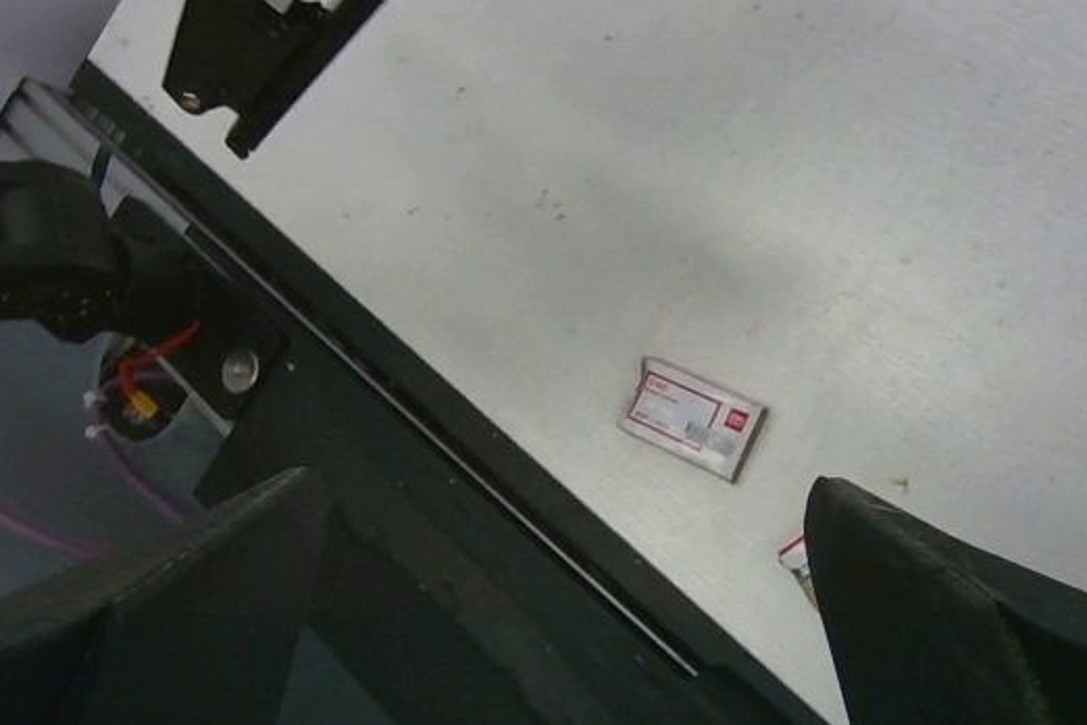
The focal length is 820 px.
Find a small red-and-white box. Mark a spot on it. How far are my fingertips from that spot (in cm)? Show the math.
Where the fingertips would meet: pixel (562, 488), depth ≈ 14.9 cm
Small red-and-white box: pixel (694, 417), depth ≈ 40.6 cm
Forward = object depth − fingertip depth = 40.6 − 14.9 = 25.7 cm
Right of the fingertips ≈ 6.0 cm
Down from the fingertips ≈ -0.2 cm
Distance = √(forward² + right² + down²) = √(25.7² + 6.0² + (-0.2)²) = 26.4 cm
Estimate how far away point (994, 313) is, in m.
0.369
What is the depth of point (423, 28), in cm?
52.1
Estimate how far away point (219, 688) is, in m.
0.105
